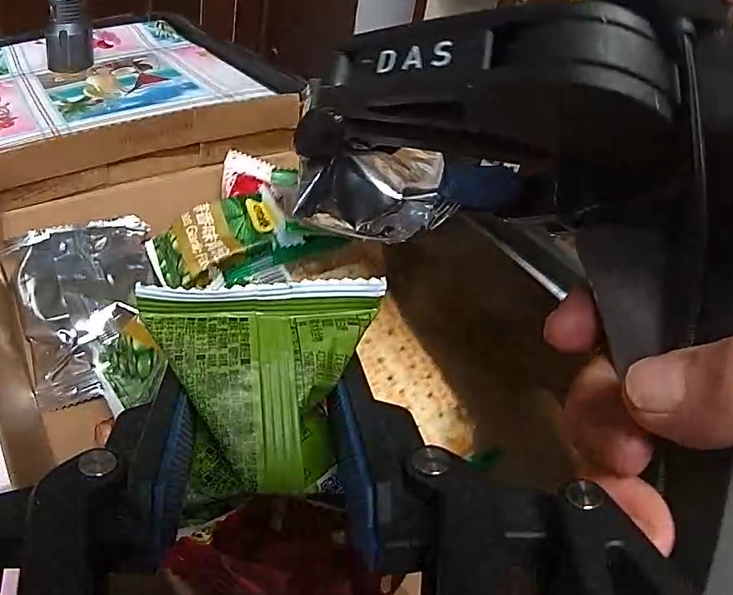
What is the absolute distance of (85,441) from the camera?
0.156 meters

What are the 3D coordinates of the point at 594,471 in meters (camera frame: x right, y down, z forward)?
(0.055, 0.042, 0.109)

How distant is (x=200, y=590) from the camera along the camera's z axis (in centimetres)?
11.5

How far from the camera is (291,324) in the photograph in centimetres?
10.6

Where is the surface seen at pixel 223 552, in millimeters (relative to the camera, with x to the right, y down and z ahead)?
(-32, 64, 112)

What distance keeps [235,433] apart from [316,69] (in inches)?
64.59

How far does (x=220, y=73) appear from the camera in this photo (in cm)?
42.3

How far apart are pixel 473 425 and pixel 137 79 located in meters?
0.394

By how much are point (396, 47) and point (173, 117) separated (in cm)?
20.0

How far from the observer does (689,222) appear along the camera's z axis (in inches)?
3.51

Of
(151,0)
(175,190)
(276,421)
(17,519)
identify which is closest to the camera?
(17,519)

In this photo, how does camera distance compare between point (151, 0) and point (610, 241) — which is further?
point (151, 0)

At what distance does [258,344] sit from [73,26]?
0.425m

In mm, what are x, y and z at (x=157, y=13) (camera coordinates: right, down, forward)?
(-246, -345, 515)

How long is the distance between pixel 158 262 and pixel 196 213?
2.9 cm

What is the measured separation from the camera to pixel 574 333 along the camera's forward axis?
121mm

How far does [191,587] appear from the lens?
11.5cm

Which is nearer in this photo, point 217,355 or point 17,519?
point 17,519

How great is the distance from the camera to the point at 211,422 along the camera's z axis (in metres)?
0.095

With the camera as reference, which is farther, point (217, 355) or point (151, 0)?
point (151, 0)

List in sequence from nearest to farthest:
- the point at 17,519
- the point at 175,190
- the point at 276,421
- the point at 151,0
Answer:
the point at 17,519, the point at 276,421, the point at 175,190, the point at 151,0

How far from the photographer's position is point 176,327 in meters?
0.101

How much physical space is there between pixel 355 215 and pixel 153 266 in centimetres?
8.5
